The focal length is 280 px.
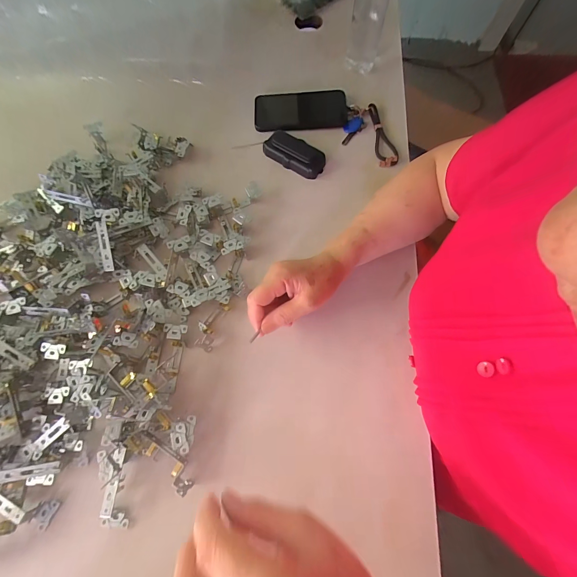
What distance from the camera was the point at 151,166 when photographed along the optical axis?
474mm

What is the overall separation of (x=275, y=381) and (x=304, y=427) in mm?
68

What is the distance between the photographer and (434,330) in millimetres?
262

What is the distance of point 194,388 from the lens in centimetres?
37.6

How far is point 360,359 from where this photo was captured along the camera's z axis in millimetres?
380

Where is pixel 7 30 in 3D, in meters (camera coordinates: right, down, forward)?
(-0.420, -0.386, 0.421)

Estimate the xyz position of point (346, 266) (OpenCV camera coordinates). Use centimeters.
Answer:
(7.6, -2.9, 37.1)

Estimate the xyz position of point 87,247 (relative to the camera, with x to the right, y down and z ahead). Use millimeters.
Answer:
(-286, -58, 401)

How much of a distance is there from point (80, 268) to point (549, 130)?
530 mm

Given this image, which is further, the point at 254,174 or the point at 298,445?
the point at 254,174

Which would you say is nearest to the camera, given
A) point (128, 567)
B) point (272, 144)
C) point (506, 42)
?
point (128, 567)

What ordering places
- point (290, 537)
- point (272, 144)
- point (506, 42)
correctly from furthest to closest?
point (506, 42) > point (272, 144) > point (290, 537)

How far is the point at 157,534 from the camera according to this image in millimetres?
327

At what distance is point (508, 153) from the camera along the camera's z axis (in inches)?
10.14

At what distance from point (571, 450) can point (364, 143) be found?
485mm

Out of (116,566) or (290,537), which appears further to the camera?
(116,566)

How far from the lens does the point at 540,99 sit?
25.2cm

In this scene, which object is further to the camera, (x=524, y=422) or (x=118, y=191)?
(x=118, y=191)

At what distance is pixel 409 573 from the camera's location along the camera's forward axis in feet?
1.014

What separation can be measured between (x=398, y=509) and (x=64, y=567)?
1.276ft

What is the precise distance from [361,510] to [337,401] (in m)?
0.124

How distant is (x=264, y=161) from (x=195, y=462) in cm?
46.7

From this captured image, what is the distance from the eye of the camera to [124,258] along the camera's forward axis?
0.436 m
